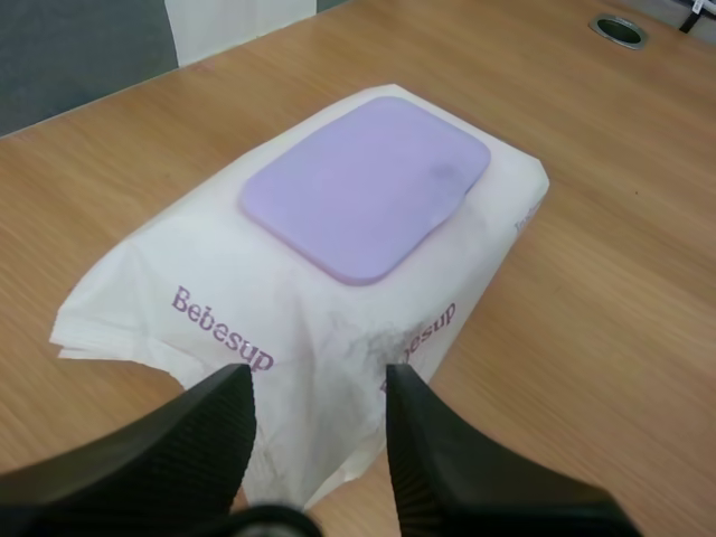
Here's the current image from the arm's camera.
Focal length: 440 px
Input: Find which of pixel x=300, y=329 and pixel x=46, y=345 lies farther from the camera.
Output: Pixel x=46, y=345 is farther.
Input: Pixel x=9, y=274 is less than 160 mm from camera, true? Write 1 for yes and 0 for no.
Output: 0
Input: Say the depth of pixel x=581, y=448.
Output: Around 213 mm.
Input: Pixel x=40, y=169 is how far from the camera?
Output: That's 247 mm.
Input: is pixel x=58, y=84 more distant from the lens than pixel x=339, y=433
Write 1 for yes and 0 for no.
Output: 1
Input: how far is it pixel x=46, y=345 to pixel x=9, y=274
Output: Around 46 mm, point to point.
